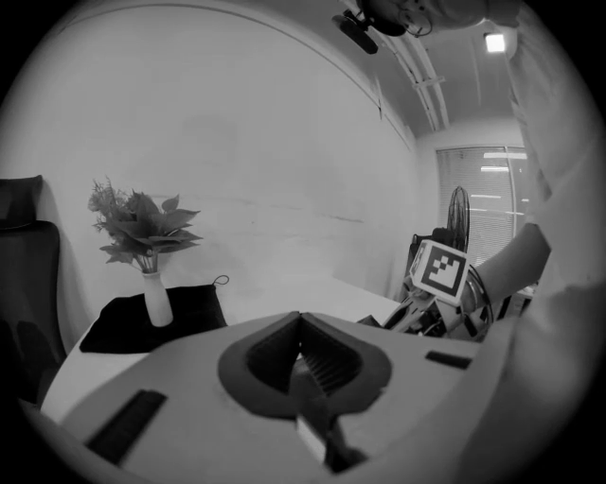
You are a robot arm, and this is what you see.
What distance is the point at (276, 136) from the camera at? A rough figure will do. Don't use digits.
Forty-six centimetres
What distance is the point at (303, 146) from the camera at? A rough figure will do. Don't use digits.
Fifty-three centimetres
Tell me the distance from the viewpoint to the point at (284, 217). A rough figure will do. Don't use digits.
Fifty-three centimetres
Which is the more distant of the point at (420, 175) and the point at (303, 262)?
The point at (420, 175)
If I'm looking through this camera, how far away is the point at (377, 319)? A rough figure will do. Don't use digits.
Thirty-six centimetres
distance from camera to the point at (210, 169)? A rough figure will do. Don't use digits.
Thirty-six centimetres
